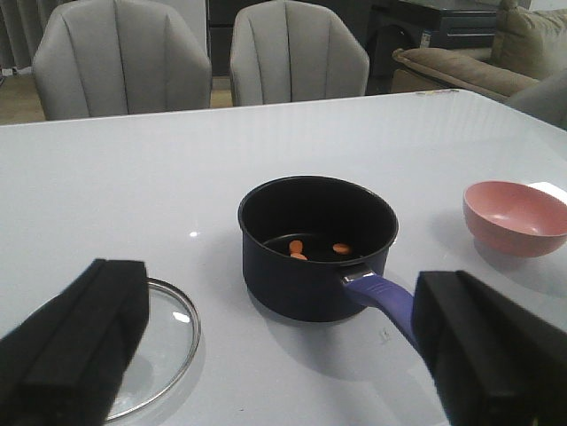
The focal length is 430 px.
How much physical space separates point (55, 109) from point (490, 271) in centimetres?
110.5

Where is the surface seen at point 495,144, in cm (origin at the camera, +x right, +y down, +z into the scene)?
(41.5, -9.7, 86.0)

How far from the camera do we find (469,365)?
77 mm

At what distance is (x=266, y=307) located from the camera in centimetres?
45.4

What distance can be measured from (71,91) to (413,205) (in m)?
0.98

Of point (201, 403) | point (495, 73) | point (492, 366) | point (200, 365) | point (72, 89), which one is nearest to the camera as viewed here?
point (492, 366)

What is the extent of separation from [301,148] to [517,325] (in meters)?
0.73

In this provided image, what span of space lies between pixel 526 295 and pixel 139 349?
0.41 metres

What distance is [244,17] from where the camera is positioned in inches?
52.51

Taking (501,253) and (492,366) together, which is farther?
(501,253)

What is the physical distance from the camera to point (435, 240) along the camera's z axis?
0.57 m

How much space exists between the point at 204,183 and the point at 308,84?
0.87 m

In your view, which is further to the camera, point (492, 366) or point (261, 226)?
point (261, 226)

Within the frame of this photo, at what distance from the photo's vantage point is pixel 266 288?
432 millimetres

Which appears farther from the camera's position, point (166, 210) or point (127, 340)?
point (166, 210)

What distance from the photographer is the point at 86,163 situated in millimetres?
714

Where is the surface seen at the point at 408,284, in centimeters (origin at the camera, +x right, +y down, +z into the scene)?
(14.1, 10.2, 49.2)

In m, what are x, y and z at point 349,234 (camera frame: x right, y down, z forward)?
(0.079, 0.050, 0.527)

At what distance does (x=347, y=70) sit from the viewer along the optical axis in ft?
4.62

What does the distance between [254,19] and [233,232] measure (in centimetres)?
97.6

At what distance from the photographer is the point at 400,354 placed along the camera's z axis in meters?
0.41

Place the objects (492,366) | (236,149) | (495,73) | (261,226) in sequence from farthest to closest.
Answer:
(495,73)
(236,149)
(261,226)
(492,366)

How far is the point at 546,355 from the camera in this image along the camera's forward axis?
70 mm
